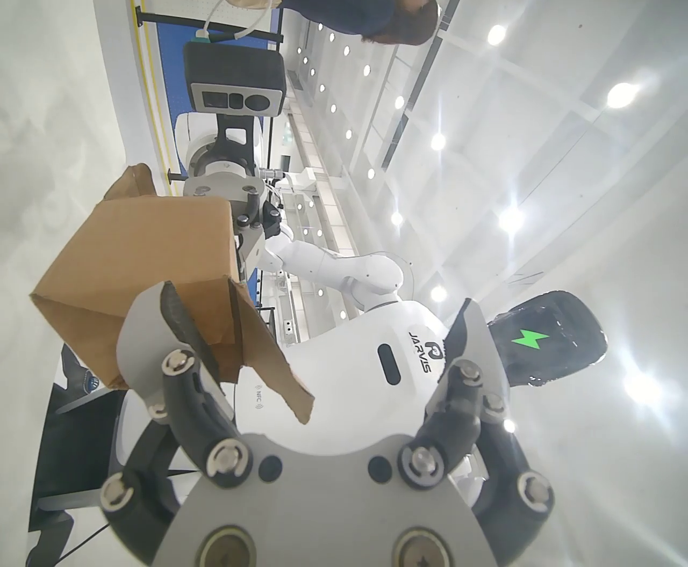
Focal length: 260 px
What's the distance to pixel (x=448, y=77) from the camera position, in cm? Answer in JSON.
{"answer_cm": 393}
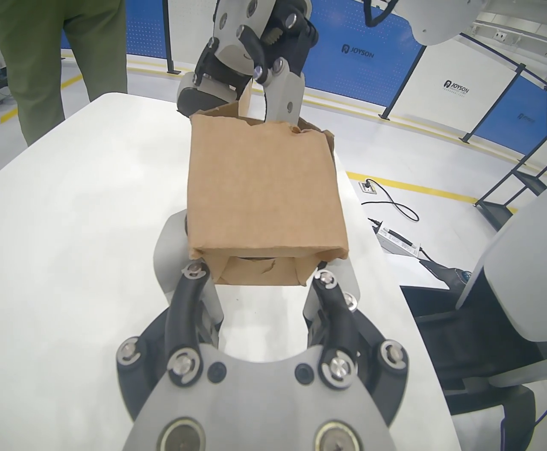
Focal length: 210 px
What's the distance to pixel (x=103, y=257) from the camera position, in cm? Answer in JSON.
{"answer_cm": 22}
